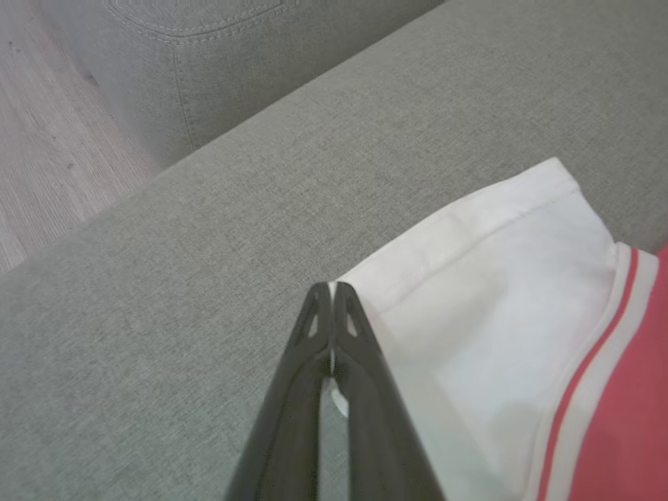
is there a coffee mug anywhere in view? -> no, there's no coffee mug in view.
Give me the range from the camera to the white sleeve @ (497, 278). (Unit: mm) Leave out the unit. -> 147
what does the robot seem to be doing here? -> picking up or handling some fabric
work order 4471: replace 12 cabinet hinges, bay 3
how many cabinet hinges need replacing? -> 12 cabinet hinges need replacing.
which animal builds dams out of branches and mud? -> a beaver
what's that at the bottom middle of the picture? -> it's a pair of dark gripper fingers.
